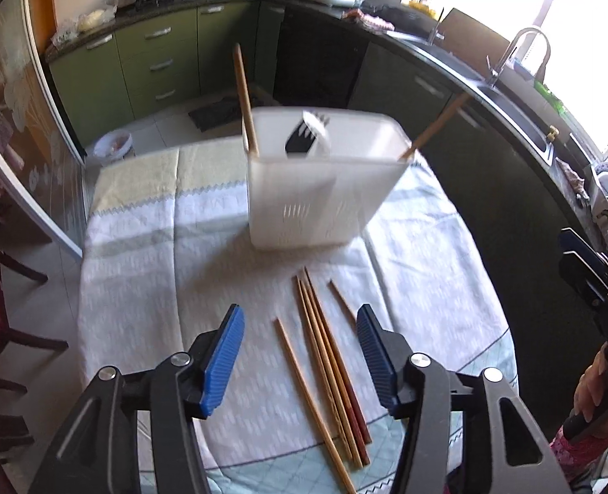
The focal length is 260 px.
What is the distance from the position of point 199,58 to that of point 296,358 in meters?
1.681

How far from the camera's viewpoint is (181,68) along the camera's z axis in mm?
1152

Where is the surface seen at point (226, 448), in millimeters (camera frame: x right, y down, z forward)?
(-79, 209, 199)

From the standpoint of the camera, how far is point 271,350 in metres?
0.258

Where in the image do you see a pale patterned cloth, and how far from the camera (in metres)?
(155,274), 0.271 metres

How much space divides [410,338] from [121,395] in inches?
12.03

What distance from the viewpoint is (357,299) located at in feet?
0.989

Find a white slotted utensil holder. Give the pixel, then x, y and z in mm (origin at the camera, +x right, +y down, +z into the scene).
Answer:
[314, 191], at (9, -47, 214)

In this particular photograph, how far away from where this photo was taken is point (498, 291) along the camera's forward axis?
805 millimetres

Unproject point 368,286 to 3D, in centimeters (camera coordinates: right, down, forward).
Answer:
(8.0, 4.8, 31.1)

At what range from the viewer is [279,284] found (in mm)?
293

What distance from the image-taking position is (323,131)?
0.197 m

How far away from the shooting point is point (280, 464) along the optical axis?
0.653 feet

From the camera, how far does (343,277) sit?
311 millimetres

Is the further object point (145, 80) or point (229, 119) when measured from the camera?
point (229, 119)

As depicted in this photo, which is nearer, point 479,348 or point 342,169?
point 342,169

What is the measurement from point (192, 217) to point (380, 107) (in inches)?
36.64

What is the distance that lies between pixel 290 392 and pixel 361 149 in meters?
0.260

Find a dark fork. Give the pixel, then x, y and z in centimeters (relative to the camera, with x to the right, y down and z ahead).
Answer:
(304, 138), at (0.1, -9.9, 22.2)
